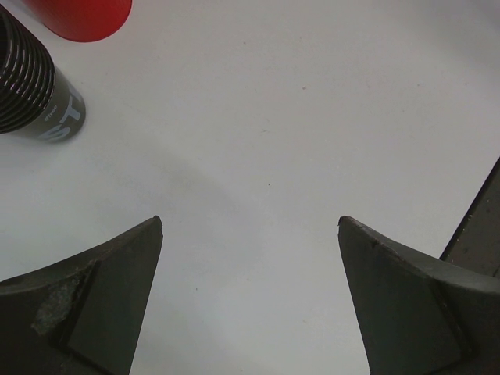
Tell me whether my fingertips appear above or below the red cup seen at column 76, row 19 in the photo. below
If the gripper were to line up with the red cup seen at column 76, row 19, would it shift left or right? left
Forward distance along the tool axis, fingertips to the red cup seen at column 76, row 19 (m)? 0.240 meters
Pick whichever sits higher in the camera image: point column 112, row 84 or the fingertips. point column 112, row 84
